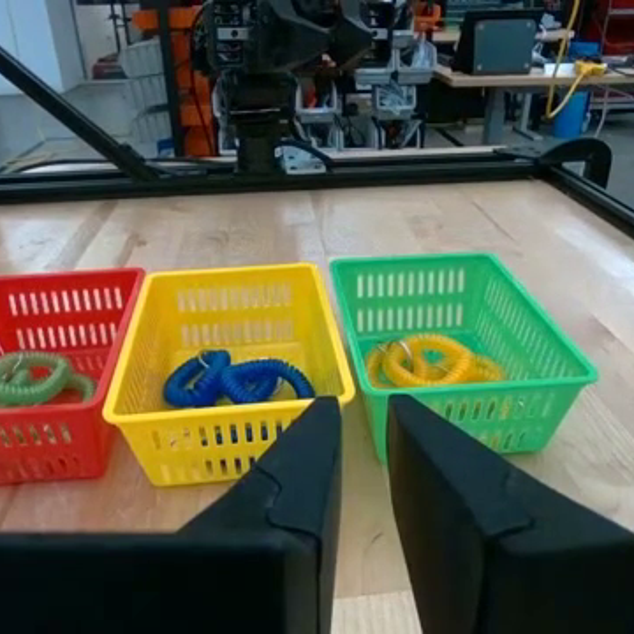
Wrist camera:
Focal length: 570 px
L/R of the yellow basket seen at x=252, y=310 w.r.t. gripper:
Left.
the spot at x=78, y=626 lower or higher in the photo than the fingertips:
Lower.
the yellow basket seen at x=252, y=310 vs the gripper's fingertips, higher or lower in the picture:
Higher.
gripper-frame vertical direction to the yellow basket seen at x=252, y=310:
Down.
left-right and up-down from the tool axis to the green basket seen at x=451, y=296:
Right 3.4 in, then down 2.5 in.
